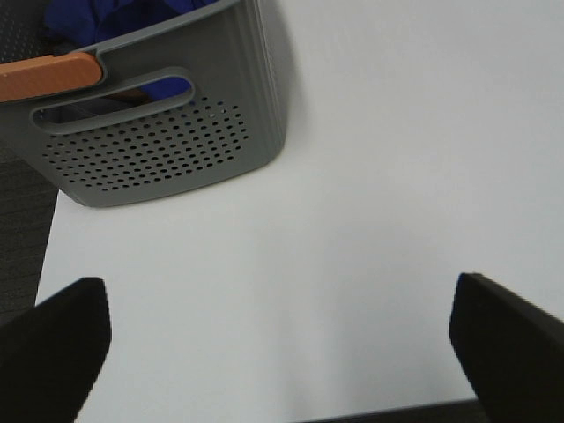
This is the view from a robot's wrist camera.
What left/right and up/down correction puts the towel at column 106, row 19 dead ahead of the jaws? (Unit: centimetres) Just the number. Positive means left and down.
[17.4, -7.8]
The towel at column 106, row 19: how far in front of the fingers, along the direction the hand points? (Unit: centimetres) Just the number.
38.6
Is the grey perforated basket at column 166, row 150 right of the gripper or left of it?
left
Find the left/right offset of the orange bar at column 48, row 74 relative to the tips of the gripper. (Unit: centimetres) Just the number. Positive means left.
14.6
